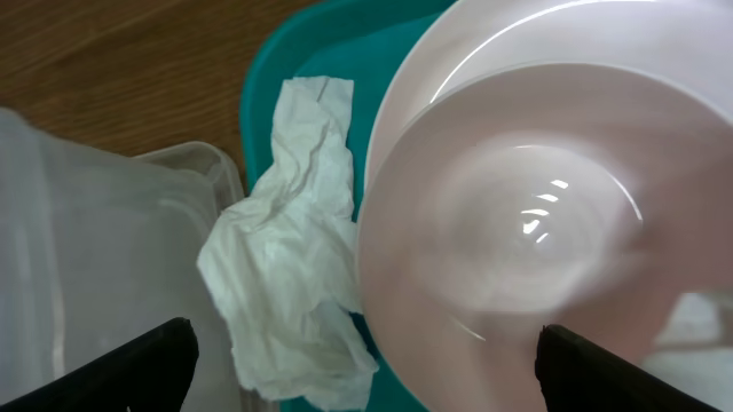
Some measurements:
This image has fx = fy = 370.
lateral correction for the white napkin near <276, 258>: left
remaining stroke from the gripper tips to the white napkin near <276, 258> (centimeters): 6.1
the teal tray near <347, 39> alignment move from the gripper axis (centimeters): 0.9 to the left, then 6.6 up
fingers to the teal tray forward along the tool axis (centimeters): 12.8
